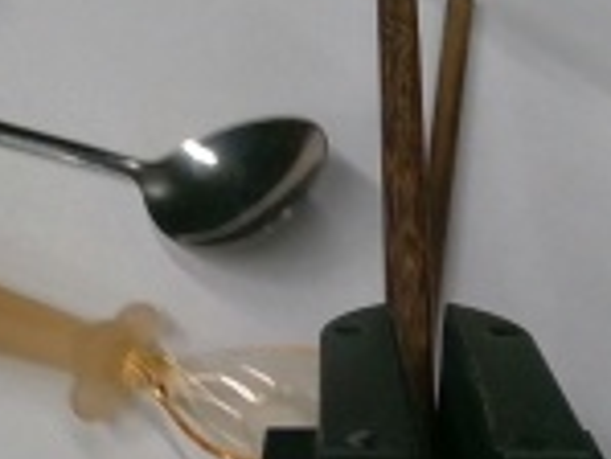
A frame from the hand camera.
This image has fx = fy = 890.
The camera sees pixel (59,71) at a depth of 0.242 meters.
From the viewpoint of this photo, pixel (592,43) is 0.223 meters away.
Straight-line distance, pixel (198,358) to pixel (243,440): 0.021 meters.
